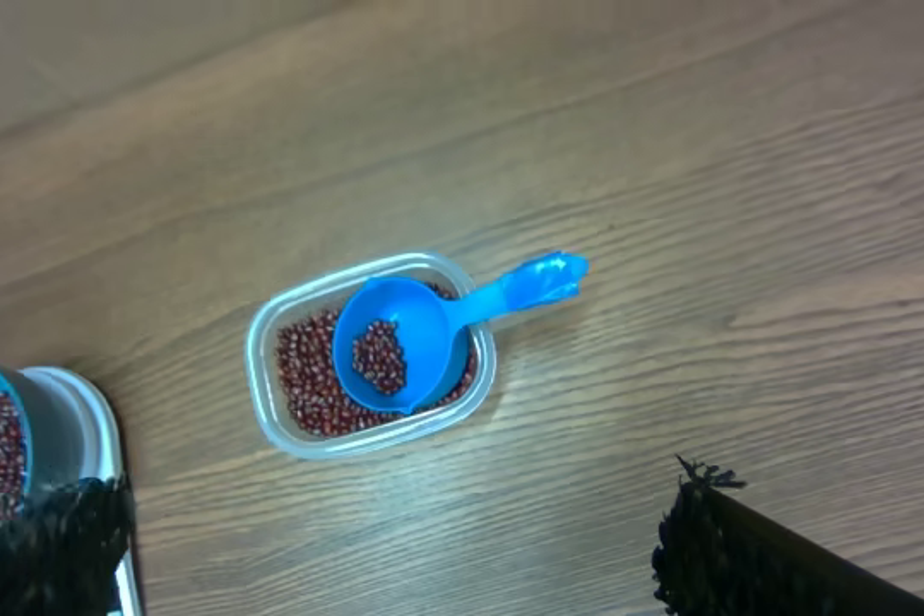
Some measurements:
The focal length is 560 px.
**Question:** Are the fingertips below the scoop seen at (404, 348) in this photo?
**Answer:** yes

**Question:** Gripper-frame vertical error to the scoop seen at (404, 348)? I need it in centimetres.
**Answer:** down by 12.4 cm

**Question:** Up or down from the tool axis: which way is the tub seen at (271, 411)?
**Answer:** down

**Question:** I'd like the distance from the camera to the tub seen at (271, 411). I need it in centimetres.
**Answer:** 36.6 cm

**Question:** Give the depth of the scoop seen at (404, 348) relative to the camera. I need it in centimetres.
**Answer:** 40.2 cm

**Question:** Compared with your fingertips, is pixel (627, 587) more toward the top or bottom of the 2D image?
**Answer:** bottom

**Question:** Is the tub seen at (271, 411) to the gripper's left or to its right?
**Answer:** left

